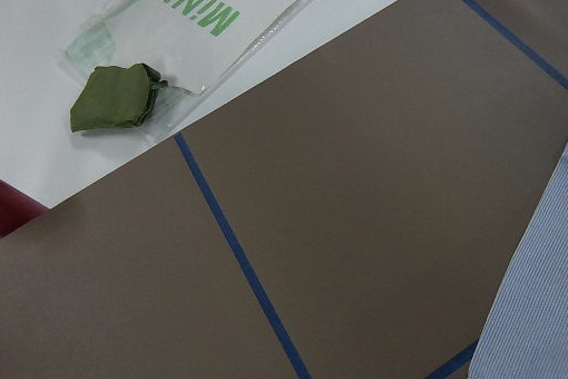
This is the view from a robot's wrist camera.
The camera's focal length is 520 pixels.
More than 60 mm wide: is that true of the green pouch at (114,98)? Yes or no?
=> Yes
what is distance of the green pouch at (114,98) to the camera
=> 79.3 cm
